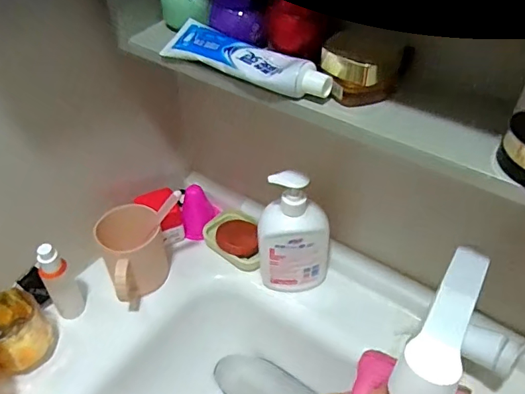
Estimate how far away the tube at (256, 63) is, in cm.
46.6
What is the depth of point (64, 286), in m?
0.61
